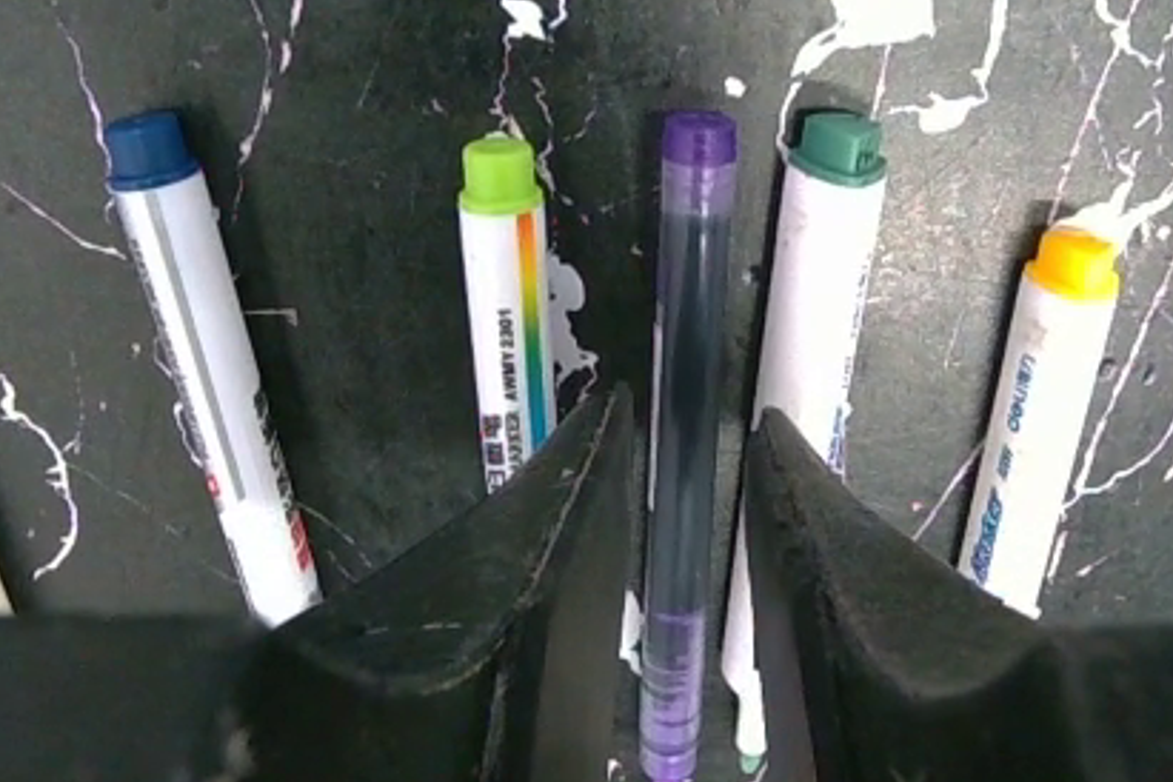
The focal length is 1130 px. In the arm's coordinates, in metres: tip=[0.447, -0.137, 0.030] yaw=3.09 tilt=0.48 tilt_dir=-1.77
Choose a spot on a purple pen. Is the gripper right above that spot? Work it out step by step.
Purple pen: pixel (697, 135)
Spot straight below the gripper: (683, 404)
Error right in the picture: about 0.002 m
Error up in the picture: about 0.038 m
Picture right, in the arm's axes = (cos(yaw), sin(yaw)) = (cos(3.09), sin(3.09)) = (-0.999, 0.052)
Picture up, in the arm's axes = (-sin(yaw), cos(yaw)) = (-0.052, -0.999)
Move = error right * picture right + error up * picture up = 0.002 * (-0.999, 0.052) + 0.038 * (-0.052, -0.999) = (-0.004, -0.038) m
Goal = tip + move = (0.447, -0.137) + (-0.004, -0.038) = (0.443, -0.175) m
Distance to move = sqrt((-0.004)^2 + (-0.038)^2) = 0.038 m
Lined up (within 0.02 m)? 0.038 >= 0.02, so no
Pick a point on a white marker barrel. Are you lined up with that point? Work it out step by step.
White marker barrel: pixel (158, 184)
Spot straight below the gripper: (683, 404)
Error right in the picture: about -0.065 m
Error up in the picture: about 0.033 m
Picture right, in the arm's axes = (cos(yaw), sin(yaw)) = (cos(3.09), sin(3.09)) = (-0.999, 0.052)
Picture up, in the arm's axes = (-sin(yaw), cos(yaw)) = (-0.052, -0.999)
Move = error right * picture right + error up * picture up = -0.065 * (-0.999, 0.052) + 0.033 * (-0.052, -0.999) = (0.063, -0.036) m
Goal = tip + move = (0.447, -0.137) + (0.063, -0.036) = (0.510, -0.173) m
Distance to move = sqrt(0.063^2 + (-0.036)^2) = 0.073 m
Lined up (within 0.02 m)? 0.073 >= 0.02, so no
